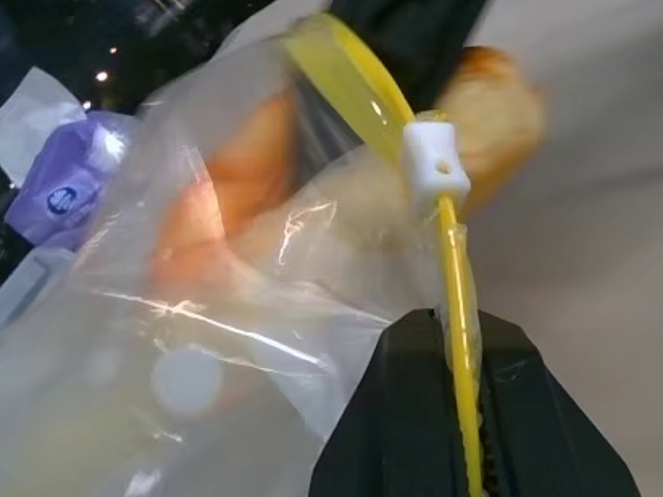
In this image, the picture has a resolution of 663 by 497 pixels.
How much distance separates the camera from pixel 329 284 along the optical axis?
0.410 ft

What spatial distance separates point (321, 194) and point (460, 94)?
1.31 inches

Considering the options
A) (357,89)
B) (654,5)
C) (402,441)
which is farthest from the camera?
(654,5)

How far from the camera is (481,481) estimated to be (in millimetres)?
64

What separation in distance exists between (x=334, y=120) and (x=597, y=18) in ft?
0.57

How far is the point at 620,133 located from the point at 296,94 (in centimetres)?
11.6

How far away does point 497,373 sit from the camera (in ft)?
0.23

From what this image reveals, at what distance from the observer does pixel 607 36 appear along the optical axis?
23.5 cm

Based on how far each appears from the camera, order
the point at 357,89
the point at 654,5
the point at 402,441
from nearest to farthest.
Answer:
the point at 402,441, the point at 357,89, the point at 654,5

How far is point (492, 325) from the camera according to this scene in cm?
8.0

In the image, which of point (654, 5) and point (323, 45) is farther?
point (654, 5)

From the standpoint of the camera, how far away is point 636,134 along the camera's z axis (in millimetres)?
189

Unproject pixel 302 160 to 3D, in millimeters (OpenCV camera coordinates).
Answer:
(-6, -18, 132)

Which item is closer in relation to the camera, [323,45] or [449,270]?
[449,270]

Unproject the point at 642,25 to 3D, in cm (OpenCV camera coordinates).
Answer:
(11.1, -8.0, 22.5)

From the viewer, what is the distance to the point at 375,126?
0.350 ft

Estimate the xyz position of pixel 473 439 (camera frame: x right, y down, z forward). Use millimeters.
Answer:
(15, 20, 67)

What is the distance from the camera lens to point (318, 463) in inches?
2.64

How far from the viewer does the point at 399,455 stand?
6.3 centimetres

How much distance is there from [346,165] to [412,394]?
6.5cm

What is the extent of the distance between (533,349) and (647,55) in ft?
0.58

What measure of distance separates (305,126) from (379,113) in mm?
29
